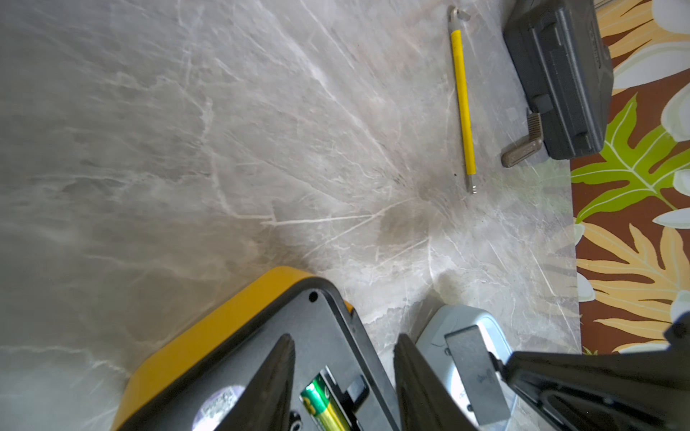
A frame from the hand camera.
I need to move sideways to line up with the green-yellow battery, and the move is 0.006 metres left.
